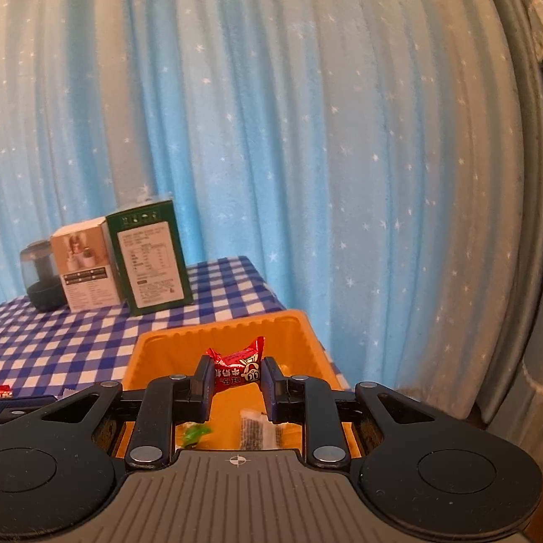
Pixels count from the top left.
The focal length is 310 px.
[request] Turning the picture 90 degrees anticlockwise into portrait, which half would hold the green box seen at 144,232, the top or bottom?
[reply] bottom
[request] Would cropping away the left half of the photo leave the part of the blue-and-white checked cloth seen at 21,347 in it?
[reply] no
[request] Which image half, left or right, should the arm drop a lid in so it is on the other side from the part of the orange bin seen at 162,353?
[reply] right
